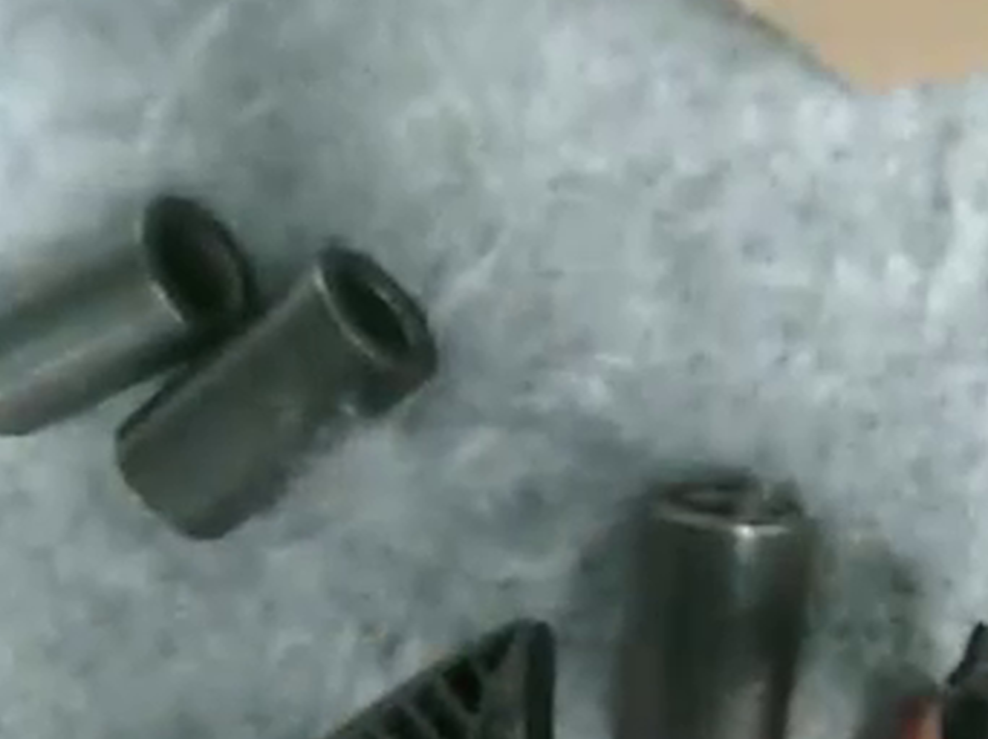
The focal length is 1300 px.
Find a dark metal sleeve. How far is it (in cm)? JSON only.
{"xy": [102, 318], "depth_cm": 15.5}
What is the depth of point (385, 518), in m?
0.157
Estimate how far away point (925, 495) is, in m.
0.135
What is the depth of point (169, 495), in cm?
15.5
